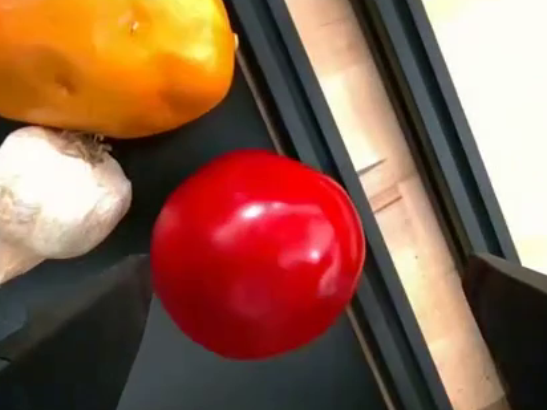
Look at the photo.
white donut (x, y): not in the image
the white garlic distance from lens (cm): 13.7
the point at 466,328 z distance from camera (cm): 20.5
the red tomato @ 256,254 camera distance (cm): 12.5
